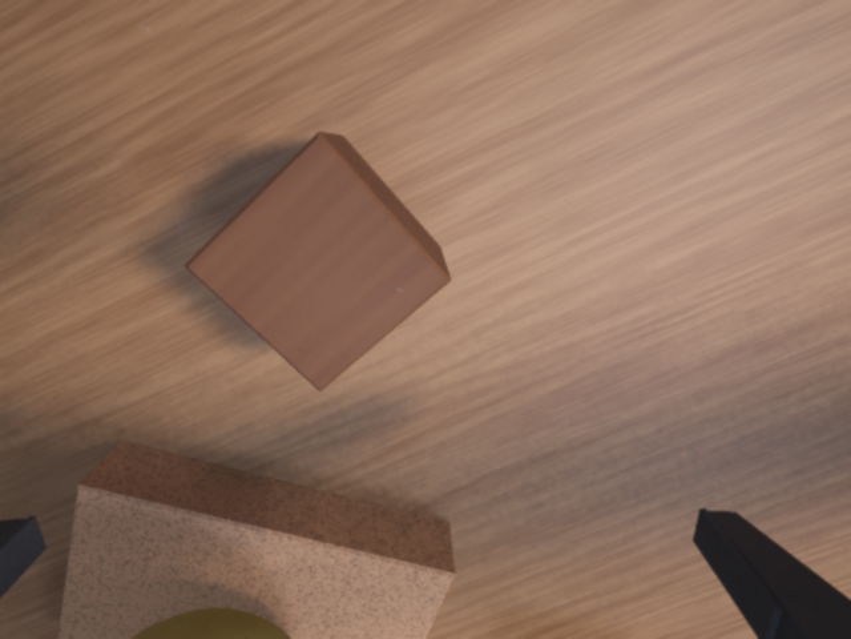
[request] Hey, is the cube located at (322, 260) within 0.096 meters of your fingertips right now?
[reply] Yes
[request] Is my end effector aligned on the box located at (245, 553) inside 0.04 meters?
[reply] No
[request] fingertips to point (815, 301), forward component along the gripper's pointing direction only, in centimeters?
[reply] About 7.2 centimeters along the axis.
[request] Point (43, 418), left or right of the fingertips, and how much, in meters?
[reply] 0.106 meters to the left, approximately.
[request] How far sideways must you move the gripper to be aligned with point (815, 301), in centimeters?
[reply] 12.4 centimeters to the right to line up with point (815, 301).
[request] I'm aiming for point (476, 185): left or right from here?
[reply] Right!
